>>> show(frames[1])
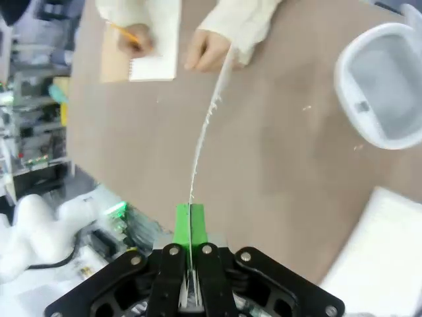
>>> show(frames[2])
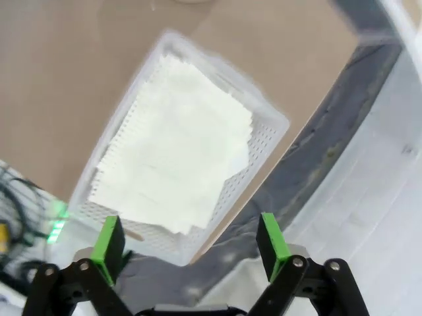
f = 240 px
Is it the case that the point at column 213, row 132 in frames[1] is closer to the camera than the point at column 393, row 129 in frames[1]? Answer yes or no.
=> No.
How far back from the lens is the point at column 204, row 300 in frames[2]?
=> It's about 166.3 centimeters away.
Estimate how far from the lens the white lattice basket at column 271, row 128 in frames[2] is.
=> I'd say 35.9 centimeters.
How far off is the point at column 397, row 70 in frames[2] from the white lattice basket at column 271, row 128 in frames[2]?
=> It comes to 197.4 centimeters.
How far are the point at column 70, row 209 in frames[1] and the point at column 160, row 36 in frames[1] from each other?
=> My estimate is 61.7 centimeters.
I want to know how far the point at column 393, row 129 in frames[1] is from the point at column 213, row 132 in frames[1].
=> It's about 33.0 centimeters.
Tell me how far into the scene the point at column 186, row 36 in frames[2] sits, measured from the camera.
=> 32.9 centimeters, roughly.
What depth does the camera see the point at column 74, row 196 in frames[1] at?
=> 253.6 centimeters, roughly.
